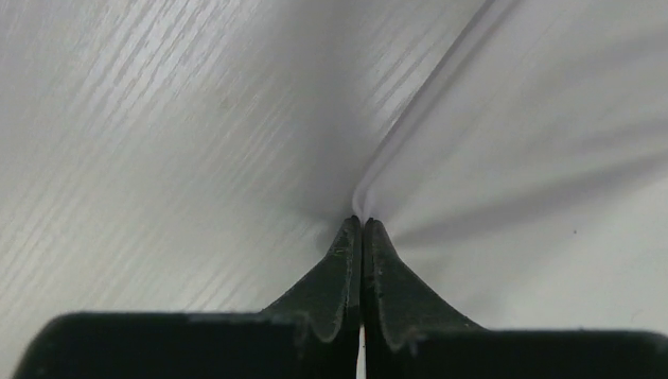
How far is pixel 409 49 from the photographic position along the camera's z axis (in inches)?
4.91

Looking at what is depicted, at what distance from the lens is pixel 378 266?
10.1 centimetres

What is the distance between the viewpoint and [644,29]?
12.5cm

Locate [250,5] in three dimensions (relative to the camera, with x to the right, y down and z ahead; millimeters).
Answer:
(-21, -47, 117)

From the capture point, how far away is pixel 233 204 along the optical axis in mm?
145

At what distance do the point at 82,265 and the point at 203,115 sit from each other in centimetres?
6.7

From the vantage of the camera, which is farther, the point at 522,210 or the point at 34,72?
the point at 522,210

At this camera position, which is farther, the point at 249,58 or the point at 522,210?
the point at 522,210

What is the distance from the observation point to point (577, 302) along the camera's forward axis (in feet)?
0.586

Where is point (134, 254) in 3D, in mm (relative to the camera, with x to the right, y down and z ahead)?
(-64, 21, 152)

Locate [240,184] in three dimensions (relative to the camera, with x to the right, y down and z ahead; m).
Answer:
(-0.028, -0.002, 0.142)

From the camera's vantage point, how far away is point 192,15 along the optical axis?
117 millimetres

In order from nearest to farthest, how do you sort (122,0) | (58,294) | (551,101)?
(122,0), (551,101), (58,294)

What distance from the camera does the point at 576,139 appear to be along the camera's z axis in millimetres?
142

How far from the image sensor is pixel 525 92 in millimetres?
133

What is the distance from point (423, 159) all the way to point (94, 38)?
96 millimetres

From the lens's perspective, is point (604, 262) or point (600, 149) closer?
point (600, 149)

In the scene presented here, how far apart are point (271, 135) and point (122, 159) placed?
4.3cm

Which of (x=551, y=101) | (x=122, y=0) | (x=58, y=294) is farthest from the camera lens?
(x=58, y=294)

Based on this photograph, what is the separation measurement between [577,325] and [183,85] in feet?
0.576

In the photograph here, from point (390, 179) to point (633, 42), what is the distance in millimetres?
83

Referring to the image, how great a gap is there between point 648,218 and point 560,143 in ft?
0.174

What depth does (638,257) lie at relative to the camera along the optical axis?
6.65 inches
